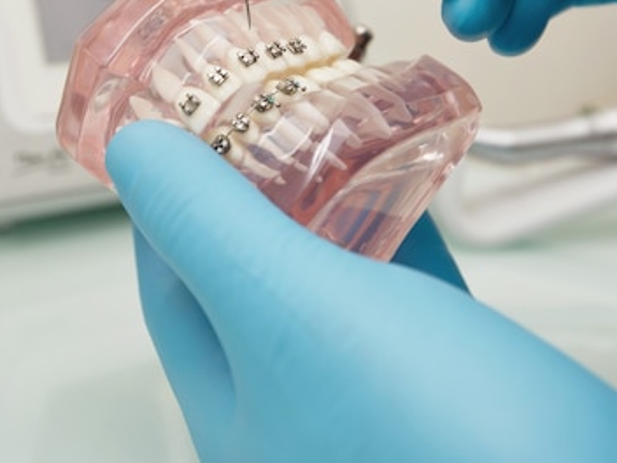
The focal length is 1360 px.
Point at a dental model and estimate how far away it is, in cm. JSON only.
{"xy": [270, 95], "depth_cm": 23.3}
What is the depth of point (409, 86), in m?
0.24
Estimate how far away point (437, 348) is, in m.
0.20
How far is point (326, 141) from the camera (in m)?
0.23
